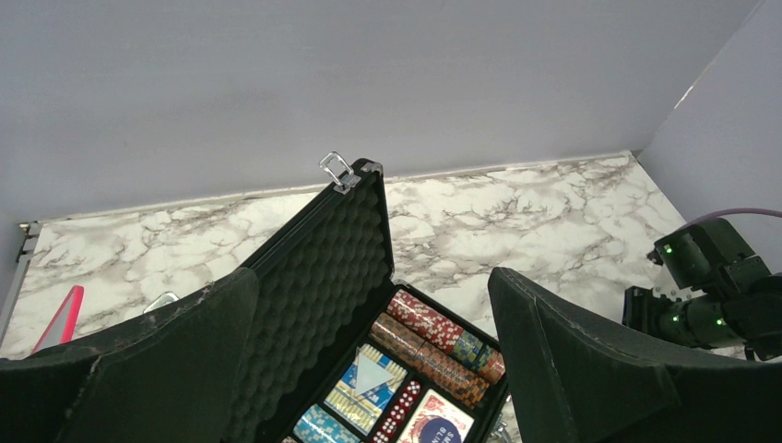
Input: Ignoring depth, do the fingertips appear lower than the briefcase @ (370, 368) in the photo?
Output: no
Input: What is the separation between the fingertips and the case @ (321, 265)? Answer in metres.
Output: 0.290 metres
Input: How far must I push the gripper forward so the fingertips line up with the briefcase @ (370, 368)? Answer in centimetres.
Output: 10.5 centimetres
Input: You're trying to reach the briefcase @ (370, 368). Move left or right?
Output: left
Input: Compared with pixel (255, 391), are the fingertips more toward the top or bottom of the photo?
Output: top
